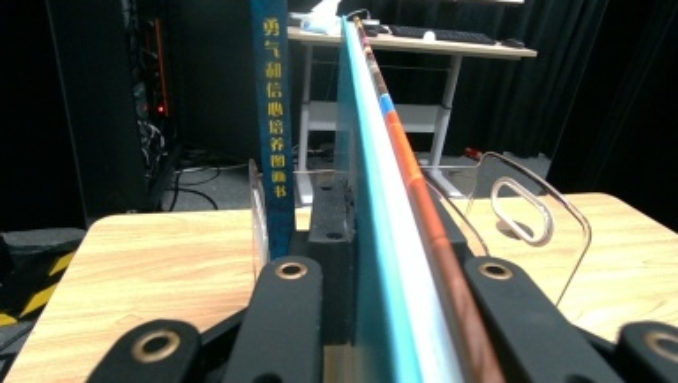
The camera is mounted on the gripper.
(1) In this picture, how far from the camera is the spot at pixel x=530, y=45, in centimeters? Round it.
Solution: ~225 cm
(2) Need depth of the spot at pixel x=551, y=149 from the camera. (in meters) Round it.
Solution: ~2.66 m
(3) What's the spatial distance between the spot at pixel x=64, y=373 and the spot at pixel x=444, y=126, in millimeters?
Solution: ~1966 mm
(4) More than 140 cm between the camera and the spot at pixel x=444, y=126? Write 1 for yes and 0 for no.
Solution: 1
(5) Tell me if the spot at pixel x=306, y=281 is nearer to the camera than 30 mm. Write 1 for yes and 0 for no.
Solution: 0
